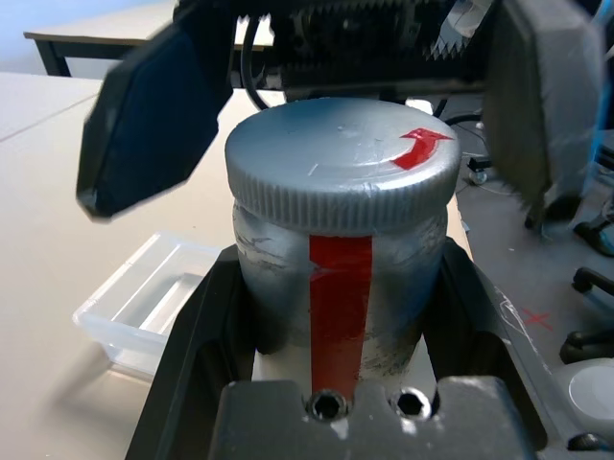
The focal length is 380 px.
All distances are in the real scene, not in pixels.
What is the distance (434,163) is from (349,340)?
0.157 ft

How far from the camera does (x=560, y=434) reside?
2.56 inches

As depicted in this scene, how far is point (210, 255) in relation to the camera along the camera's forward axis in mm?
332

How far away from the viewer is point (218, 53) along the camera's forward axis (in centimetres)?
11.3

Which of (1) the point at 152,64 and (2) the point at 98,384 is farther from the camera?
(2) the point at 98,384

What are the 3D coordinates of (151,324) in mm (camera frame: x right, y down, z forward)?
(-116, 68, 274)

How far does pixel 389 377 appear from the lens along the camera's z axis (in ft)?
0.362

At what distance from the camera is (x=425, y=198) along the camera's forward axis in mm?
76

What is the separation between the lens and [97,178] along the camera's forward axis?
0.240ft

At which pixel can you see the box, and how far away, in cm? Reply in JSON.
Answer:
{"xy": [144, 301], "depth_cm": 28.3}

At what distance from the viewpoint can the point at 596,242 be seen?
60.90 inches

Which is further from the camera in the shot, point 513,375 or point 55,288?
point 55,288

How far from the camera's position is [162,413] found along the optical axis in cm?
7.2

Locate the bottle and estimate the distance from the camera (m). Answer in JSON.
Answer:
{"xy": [340, 287], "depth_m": 0.085}

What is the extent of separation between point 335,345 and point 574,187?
6.2 centimetres

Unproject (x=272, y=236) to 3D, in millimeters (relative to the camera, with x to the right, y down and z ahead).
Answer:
(-8, 1, 83)

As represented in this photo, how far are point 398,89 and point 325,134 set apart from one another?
0.044m

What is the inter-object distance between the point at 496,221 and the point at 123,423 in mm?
1787

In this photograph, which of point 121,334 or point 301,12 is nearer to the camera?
point 301,12
